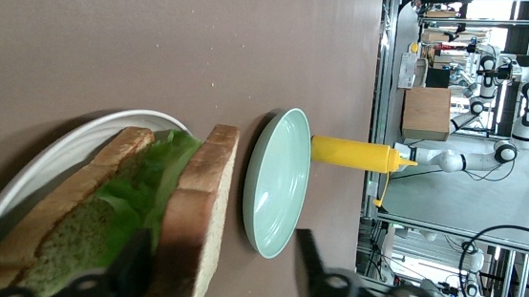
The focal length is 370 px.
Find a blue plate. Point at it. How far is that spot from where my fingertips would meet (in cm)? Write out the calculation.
Where the fingertips would meet: at (223, 245), depth ≈ 16.4 cm
Blue plate: at (278, 168), depth ≈ 52.8 cm
Ahead = object depth - fingertip depth = 52.8 - 16.4 = 36.4 cm
Right of the fingertips ≈ 5.5 cm
Down from the fingertips ≈ 2.8 cm
Straight-line distance = √(ahead² + right² + down²) = √(36.4² + 5.5² + 2.8²) = 36.9 cm
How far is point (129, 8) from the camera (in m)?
0.250
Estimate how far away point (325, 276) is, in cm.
11.5
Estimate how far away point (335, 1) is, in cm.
73.5
